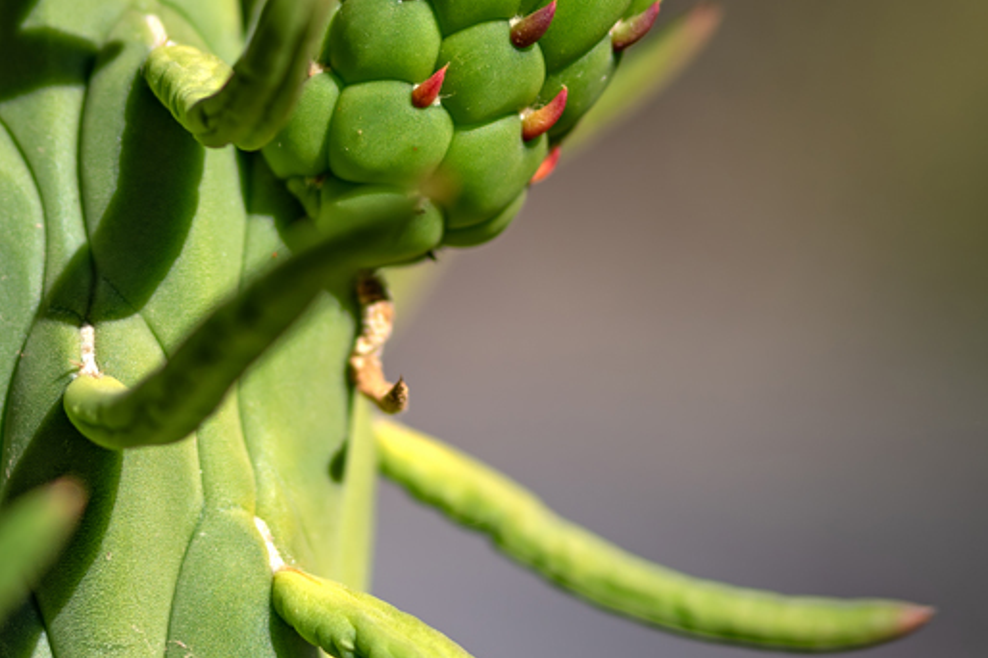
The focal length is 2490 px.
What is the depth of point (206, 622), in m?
0.184
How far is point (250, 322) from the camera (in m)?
0.156
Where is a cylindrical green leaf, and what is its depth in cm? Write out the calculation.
Location: (619, 568)
Endpoints: (379, 468), (894, 639)
Span in the image = √((894 − 379)² + (639 − 468)²) = 543 px
True span ≈ 4.3 cm
Depth = focal length × true span ÷ span in the image = 2490 × 4.3 ÷ 543 = 19.7 cm
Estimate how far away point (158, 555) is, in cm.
18.4
